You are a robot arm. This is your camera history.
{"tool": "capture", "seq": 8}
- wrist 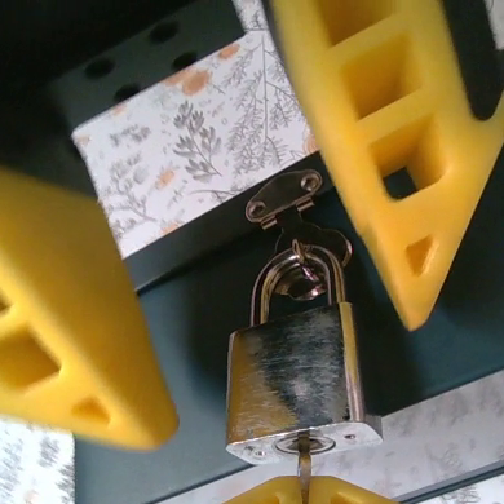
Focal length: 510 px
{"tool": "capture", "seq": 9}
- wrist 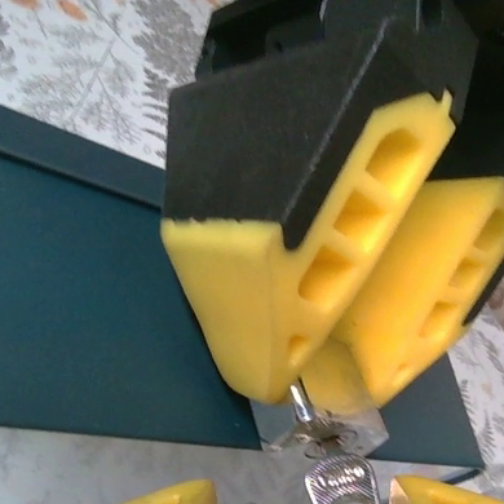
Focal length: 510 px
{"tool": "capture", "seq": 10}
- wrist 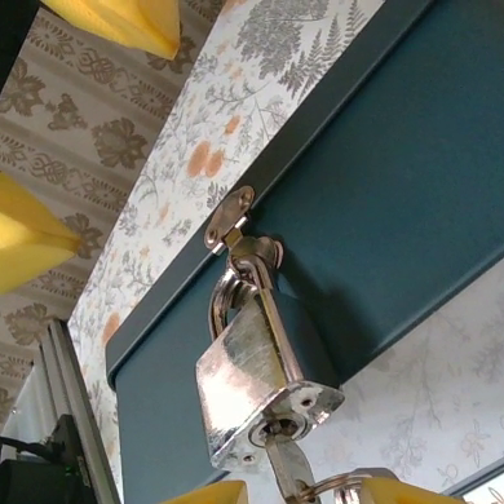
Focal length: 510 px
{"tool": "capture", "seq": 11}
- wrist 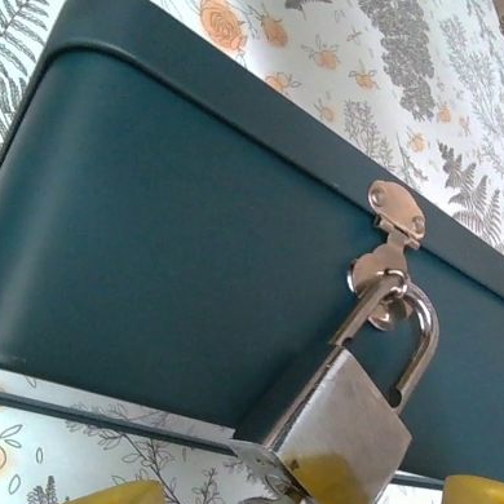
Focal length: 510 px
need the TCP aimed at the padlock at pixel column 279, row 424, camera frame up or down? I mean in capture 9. Up
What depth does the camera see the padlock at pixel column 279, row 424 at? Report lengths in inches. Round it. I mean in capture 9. Around 4 inches
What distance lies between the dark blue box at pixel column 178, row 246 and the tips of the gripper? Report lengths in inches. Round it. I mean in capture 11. Around 2 inches
